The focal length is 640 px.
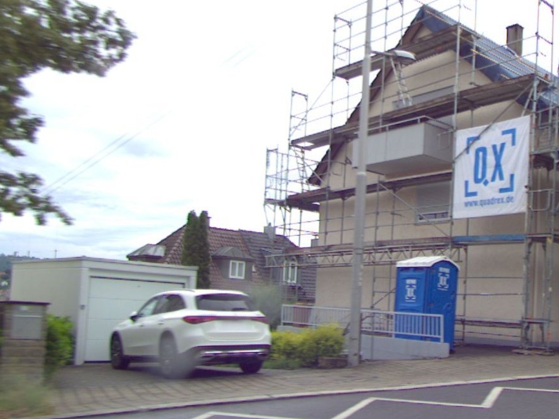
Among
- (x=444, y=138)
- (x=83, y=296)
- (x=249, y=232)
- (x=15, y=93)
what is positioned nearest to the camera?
(x=15, y=93)

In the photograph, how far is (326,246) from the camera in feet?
71.4

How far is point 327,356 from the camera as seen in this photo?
12.8 metres

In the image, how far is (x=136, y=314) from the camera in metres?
13.3

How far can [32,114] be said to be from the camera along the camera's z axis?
7781 mm

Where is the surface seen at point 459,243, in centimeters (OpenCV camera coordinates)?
(544, 98, 1874)

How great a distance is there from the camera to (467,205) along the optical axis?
1699 centimetres

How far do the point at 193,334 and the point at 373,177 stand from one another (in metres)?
12.3

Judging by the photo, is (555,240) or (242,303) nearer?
(242,303)

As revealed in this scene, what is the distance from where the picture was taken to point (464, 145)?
17326 mm

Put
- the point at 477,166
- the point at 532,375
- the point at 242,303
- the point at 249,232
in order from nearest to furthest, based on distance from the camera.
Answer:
the point at 532,375 < the point at 242,303 < the point at 477,166 < the point at 249,232

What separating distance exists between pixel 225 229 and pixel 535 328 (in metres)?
27.0

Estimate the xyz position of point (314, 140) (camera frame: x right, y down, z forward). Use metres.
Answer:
(1.36, -2.49, 24.25)

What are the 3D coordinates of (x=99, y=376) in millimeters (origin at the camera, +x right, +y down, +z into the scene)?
(-3238, 2936, 11862)

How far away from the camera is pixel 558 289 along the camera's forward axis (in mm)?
17745

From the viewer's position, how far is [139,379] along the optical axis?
11.3 meters

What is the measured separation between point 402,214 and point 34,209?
49.2ft

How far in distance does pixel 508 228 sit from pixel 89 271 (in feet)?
36.6

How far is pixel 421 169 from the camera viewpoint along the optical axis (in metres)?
20.4

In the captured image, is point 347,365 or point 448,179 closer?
point 347,365

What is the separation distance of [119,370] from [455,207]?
975 cm

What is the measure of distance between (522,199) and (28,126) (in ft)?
38.3

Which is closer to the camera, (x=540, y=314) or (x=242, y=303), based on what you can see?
(x=242, y=303)
